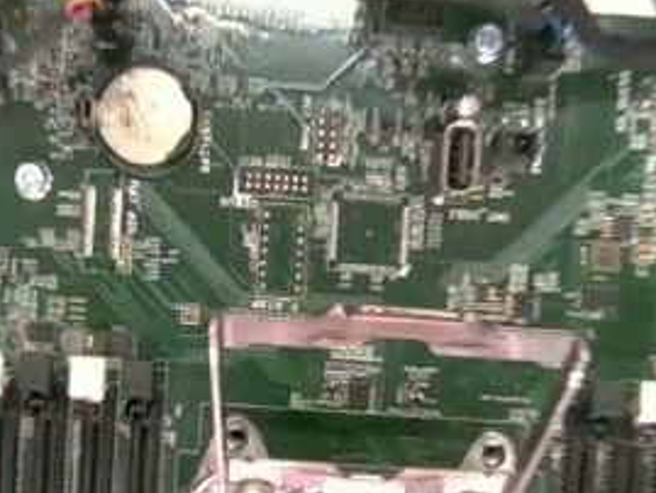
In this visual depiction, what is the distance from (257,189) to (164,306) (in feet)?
0.106

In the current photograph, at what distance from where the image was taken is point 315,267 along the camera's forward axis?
0.696 ft

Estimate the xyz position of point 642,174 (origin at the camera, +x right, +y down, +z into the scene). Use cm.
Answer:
(6.9, -1.5, 21.6)

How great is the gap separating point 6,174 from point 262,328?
0.211ft

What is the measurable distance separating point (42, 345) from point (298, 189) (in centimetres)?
6.5

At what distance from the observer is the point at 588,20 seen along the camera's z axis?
0.188 metres

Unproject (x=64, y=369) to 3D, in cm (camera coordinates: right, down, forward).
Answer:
(-5.5, 2.6, 20.0)

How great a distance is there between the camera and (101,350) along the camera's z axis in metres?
0.210

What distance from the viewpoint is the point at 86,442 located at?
0.204m

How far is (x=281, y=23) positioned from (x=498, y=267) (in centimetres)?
7.1

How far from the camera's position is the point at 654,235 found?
8.47 inches

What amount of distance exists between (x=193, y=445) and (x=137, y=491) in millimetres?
16

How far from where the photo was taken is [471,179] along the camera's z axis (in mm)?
203

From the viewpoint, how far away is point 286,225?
0.697 feet

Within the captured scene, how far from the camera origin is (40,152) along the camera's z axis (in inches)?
8.34

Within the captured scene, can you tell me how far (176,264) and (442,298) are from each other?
0.059 metres

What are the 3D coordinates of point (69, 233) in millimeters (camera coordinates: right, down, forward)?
(-56, -3, 211)

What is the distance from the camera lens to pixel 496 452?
210 mm
